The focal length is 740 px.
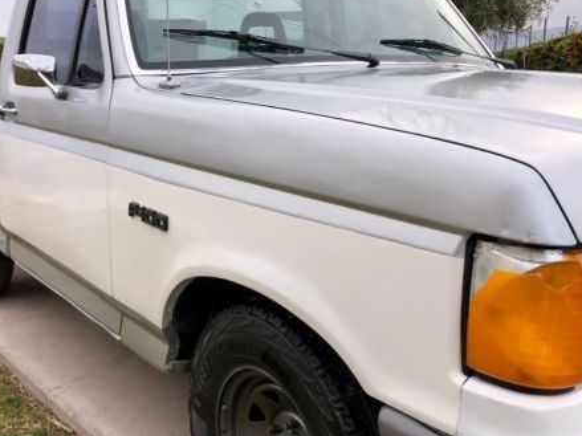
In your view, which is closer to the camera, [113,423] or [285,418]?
[285,418]

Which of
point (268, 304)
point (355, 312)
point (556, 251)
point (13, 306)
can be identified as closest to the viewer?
point (556, 251)

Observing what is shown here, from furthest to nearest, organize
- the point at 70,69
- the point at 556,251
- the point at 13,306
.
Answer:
the point at 13,306, the point at 70,69, the point at 556,251

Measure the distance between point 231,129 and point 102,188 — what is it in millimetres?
801

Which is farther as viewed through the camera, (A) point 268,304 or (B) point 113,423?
(B) point 113,423

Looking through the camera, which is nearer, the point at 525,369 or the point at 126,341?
the point at 525,369

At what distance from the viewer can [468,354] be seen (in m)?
1.48

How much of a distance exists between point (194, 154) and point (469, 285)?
3.27 feet

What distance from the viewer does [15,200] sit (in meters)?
3.48

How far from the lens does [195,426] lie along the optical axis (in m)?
2.37

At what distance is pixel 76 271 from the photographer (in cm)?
302

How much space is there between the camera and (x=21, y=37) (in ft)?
12.2

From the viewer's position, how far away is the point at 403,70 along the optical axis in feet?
9.23

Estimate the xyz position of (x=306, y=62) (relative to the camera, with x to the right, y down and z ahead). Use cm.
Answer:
(6, -60, 288)

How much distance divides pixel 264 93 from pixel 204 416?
3.37 ft

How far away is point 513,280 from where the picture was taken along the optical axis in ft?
4.62

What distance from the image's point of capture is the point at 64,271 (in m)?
3.20

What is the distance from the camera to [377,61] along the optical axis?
293cm

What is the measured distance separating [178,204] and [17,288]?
10.4 ft

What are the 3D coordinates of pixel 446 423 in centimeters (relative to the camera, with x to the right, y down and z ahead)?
(32, 42, 152)

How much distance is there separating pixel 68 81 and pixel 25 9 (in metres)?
0.96

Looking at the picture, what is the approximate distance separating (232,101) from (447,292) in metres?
0.96

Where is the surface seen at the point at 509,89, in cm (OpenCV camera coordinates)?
(66, -39, 227)
